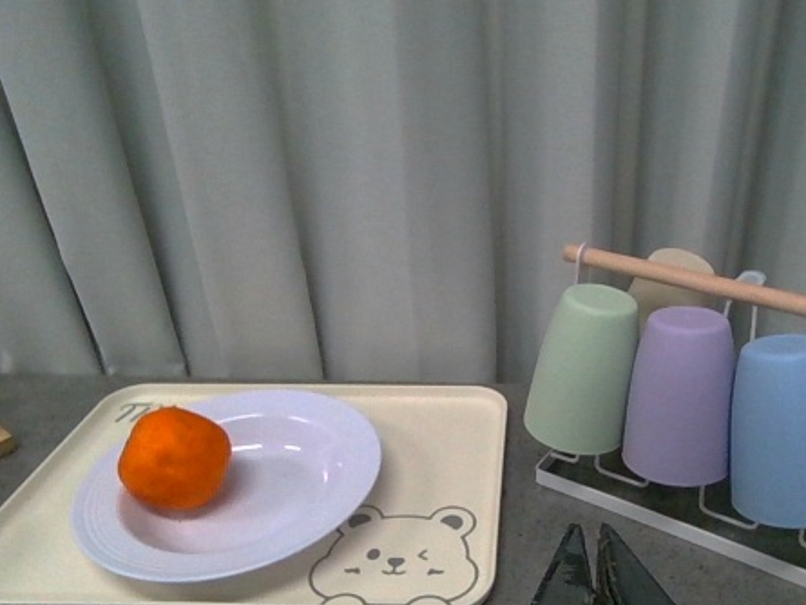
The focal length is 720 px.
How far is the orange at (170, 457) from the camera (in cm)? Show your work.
True size ≈ 7.1 cm
Opposite edges: (128, 441), (224, 479)
Apparent size = √((224 - 128)² + (479 - 441)²) = 103 px
Depth = focal length · true size / apparent size = 720 · 7.1 / 103 = 49.6 cm
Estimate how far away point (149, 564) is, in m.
0.46
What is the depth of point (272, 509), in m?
0.56
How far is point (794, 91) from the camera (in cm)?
60.9
